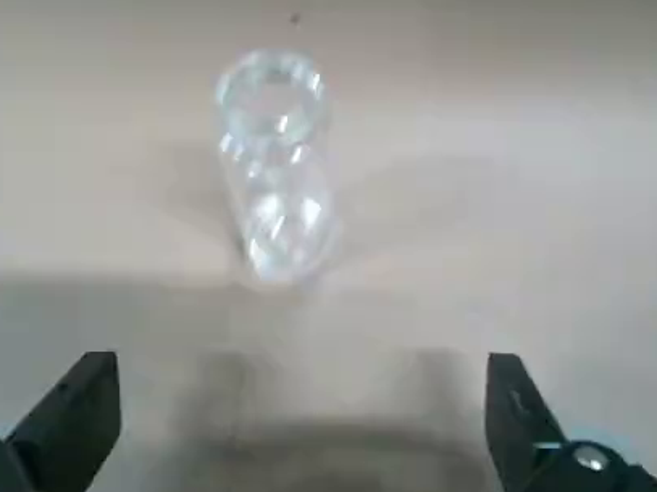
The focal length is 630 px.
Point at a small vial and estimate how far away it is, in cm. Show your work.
Location: (272, 102)
Opposite edges: (267, 50), (283, 283)
Apparent size = sqrt((283 - 267)^2 + (283 - 50)^2) = 234 px
Physical size: about 7.4 cm
Distance from the camera = focal length * physical size / apparent size = 630 * 7.4 / 234 = 19.9 cm
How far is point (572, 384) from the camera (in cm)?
17.0
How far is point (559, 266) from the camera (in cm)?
18.8
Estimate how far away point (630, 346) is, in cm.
17.6
